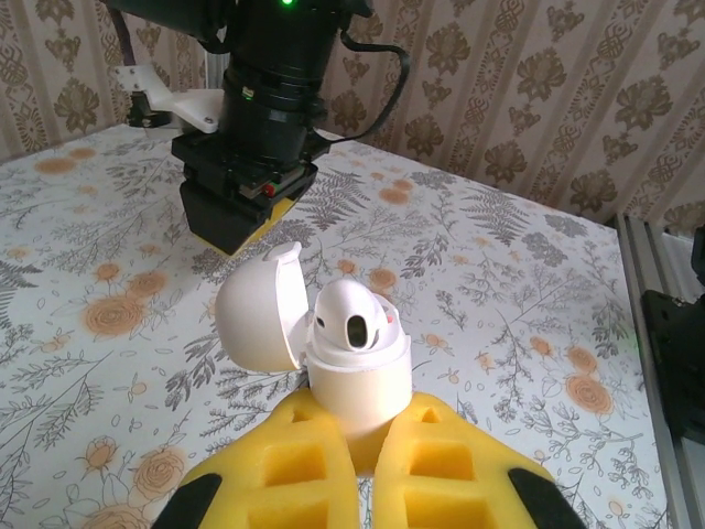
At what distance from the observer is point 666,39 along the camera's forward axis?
21.17 inches

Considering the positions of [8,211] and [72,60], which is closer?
[8,211]

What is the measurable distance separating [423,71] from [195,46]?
0.397 metres

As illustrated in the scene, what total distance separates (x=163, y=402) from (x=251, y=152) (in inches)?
7.07

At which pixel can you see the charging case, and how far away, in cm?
(354,379), 7.6 cm

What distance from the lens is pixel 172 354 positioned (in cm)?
32.4

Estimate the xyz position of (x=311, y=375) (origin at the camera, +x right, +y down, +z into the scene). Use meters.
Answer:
(-0.009, 0.021, 0.082)

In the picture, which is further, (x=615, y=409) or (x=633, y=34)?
(x=633, y=34)

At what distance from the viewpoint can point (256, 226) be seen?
28.6 cm

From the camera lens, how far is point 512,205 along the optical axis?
62.1cm

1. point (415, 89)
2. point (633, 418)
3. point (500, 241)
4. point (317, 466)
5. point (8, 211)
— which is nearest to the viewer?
point (317, 466)

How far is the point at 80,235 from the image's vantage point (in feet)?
1.347

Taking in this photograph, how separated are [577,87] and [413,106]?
24.2cm

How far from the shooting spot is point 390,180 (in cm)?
61.8

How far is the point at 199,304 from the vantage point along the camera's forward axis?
36.9 cm

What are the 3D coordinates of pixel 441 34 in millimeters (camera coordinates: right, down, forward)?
(126, -342, 633)

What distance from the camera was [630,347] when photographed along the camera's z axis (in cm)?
42.2

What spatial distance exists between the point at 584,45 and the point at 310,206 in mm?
430
